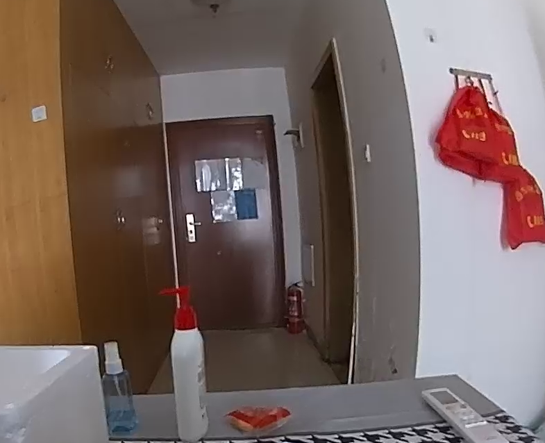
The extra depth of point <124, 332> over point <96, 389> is 1.7 m.
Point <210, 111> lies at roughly 4.0 m from the camera.
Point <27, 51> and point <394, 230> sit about 1.7 m from each other.
